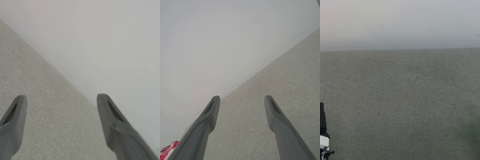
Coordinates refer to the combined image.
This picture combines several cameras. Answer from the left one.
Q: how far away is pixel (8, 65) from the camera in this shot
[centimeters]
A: 31.3 centimeters.
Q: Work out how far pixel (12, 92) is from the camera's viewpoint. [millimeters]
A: 279 millimeters from the camera.
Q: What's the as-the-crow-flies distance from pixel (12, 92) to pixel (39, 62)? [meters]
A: 0.142 meters
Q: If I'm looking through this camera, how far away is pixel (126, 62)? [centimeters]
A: The depth is 62.3 centimeters.
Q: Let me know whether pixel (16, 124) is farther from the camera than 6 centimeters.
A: yes
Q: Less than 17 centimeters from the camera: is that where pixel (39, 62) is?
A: no
